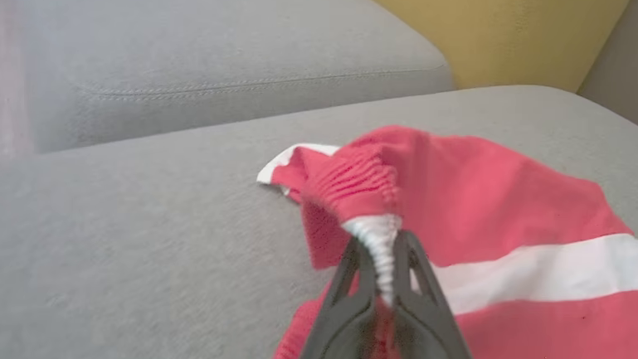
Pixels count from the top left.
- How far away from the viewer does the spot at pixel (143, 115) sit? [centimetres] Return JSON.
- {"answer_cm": 44.5}
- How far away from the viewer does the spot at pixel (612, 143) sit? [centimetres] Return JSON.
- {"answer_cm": 41.0}
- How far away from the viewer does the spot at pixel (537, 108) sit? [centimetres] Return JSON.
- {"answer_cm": 46.7}
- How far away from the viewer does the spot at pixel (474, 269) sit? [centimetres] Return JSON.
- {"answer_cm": 20.1}
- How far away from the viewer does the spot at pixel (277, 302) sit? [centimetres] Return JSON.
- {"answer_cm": 20.0}
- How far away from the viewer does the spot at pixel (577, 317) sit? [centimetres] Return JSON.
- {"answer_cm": 19.3}
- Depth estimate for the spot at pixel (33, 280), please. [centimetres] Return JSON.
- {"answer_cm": 20.2}
